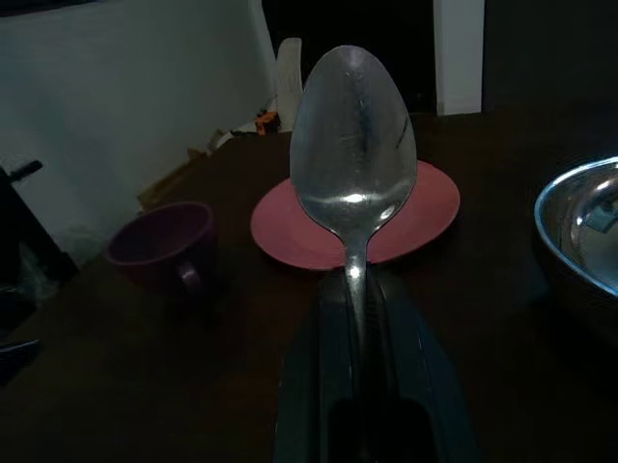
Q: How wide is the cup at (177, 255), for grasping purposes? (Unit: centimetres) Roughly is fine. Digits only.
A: 9
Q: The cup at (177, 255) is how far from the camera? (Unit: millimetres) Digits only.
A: 292
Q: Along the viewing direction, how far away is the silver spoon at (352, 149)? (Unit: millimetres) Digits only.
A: 130
